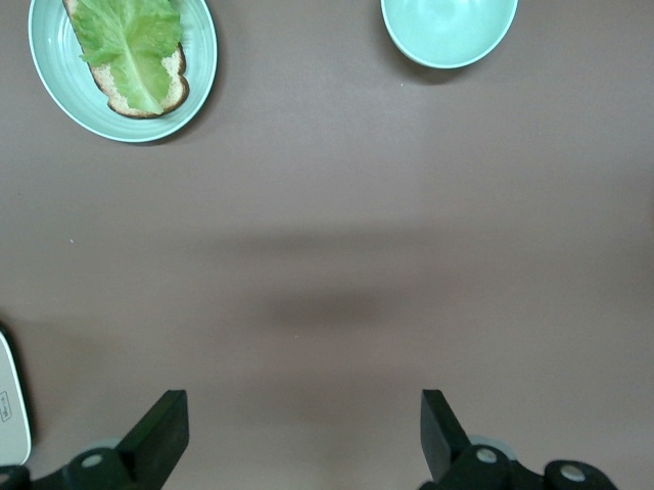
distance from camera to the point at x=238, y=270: 49.9 cm
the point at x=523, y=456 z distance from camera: 55.8 cm
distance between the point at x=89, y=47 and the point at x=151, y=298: 29.5 cm
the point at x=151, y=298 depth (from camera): 50.9 cm
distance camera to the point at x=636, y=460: 55.8 cm
